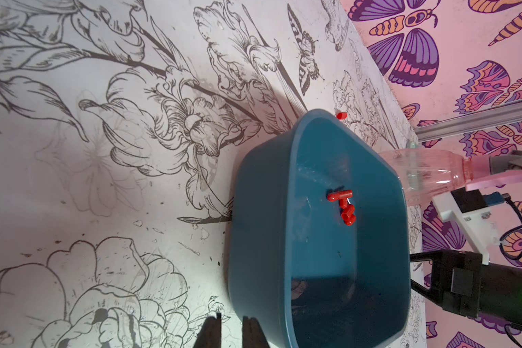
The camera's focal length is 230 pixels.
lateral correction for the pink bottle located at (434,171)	Right
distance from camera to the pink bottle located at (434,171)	311 mm
